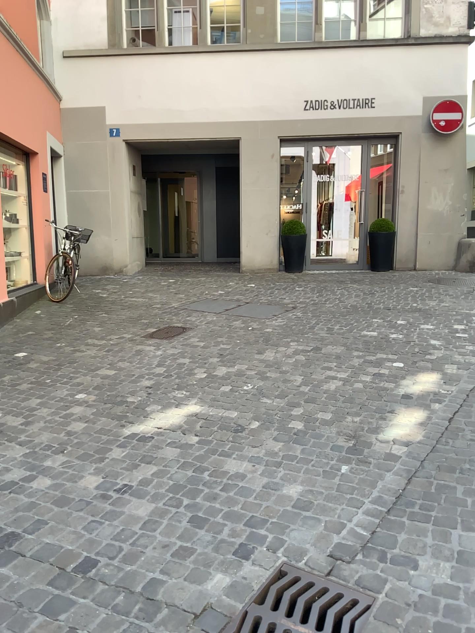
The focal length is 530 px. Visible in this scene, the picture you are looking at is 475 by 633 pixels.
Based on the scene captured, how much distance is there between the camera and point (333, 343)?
15.9 ft

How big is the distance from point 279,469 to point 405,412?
108 centimetres

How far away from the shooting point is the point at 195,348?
4891 millimetres

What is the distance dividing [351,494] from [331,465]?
281mm

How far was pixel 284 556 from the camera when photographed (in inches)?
81.6

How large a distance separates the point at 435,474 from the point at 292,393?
4.30ft

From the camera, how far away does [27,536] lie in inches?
88.0

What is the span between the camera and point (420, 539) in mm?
2133

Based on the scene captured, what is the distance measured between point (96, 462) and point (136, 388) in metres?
1.14

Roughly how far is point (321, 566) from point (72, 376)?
2.85 m

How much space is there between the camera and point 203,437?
3.10 m

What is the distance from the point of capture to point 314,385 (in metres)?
3.89

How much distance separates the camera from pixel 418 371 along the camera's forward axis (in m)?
4.13

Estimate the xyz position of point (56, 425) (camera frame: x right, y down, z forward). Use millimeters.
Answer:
(-1147, 699, 3338)

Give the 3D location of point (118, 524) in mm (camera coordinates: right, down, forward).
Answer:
(-520, 910, 2293)

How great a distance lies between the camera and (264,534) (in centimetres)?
220

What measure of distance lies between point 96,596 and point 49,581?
0.21 metres

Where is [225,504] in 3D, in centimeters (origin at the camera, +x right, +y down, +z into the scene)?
(-6, 87, 243)
